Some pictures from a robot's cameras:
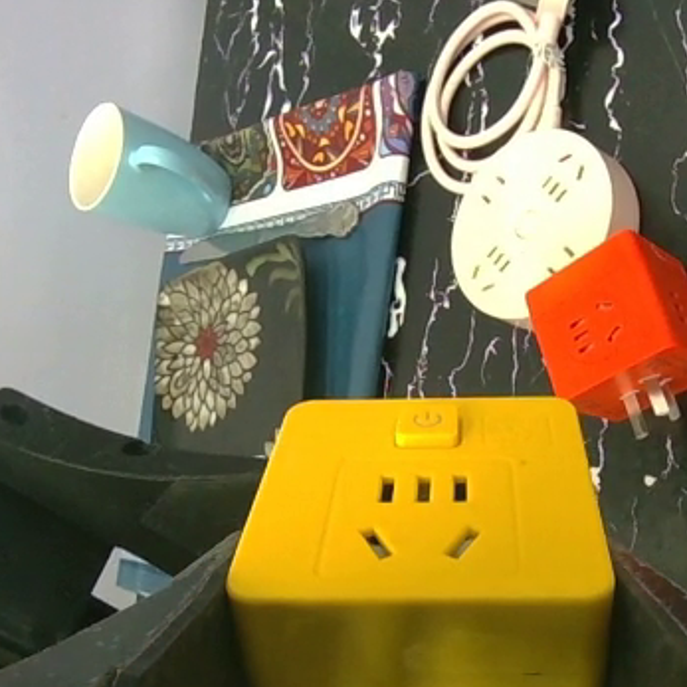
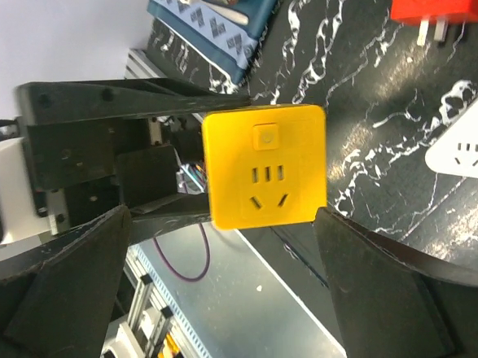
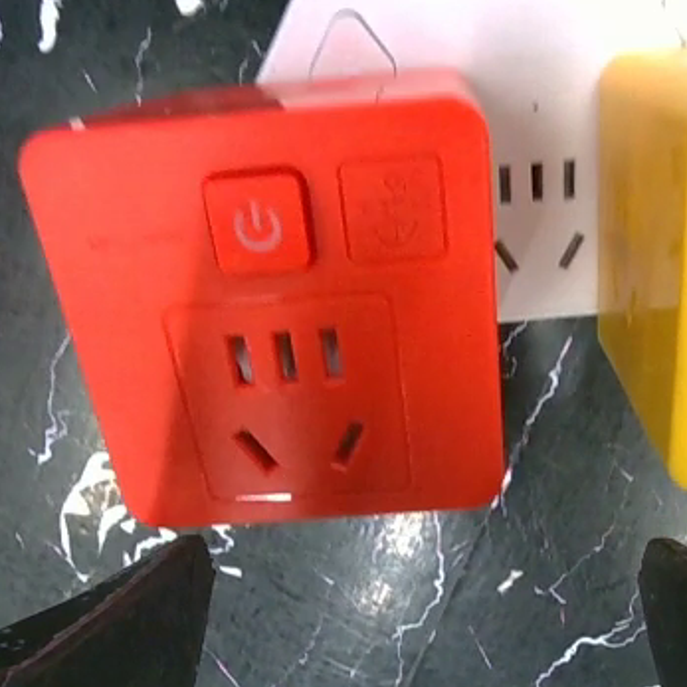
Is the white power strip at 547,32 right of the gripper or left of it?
right

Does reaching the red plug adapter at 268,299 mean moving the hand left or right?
left

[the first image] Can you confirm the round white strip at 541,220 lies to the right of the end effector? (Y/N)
Y

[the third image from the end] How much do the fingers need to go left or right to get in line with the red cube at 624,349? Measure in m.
right by 0.082 meters

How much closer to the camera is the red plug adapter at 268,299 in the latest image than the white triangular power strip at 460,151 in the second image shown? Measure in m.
0.180 meters

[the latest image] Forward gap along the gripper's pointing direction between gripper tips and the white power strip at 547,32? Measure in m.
approximately 0.069 meters

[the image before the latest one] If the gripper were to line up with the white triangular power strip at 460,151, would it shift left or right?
right

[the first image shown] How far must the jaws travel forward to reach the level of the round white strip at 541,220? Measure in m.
approximately 0.266 meters

